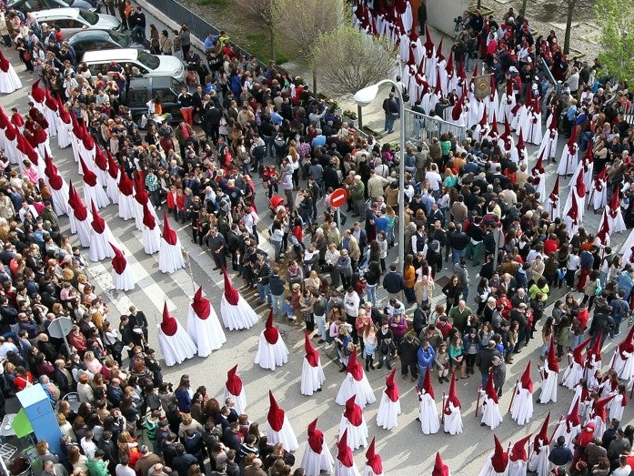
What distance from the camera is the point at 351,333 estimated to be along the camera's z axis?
1657 centimetres

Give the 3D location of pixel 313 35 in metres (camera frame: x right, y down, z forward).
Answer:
(-0.09, -5.53, 24.64)

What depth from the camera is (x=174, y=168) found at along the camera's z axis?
2065cm

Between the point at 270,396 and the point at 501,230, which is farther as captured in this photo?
the point at 501,230

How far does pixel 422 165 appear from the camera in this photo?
20.7 metres

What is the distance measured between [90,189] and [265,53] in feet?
34.0

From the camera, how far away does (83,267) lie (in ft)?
62.1

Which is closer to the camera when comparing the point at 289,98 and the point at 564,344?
the point at 564,344

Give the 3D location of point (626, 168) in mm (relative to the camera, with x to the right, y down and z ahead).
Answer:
(7008, -1570, 19957)

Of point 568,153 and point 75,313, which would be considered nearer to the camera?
point 75,313

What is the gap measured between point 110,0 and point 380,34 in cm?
895

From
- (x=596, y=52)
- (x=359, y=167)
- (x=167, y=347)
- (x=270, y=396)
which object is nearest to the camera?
(x=270, y=396)

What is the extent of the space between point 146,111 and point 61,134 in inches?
86.8

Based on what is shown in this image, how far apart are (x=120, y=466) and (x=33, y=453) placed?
6.02ft

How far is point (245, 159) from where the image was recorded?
21448 millimetres

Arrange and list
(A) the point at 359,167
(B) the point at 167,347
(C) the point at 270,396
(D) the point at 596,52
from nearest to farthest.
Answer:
(C) the point at 270,396
(B) the point at 167,347
(A) the point at 359,167
(D) the point at 596,52

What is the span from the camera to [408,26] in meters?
28.2

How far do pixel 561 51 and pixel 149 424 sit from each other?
17.1 m

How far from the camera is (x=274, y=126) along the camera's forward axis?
22.2m

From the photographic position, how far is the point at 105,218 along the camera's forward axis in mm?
21186

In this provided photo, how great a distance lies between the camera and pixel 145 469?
1351cm

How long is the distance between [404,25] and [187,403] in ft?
54.3

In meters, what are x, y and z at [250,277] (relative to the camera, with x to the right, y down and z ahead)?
(-1.33, 0.79, 18.42)
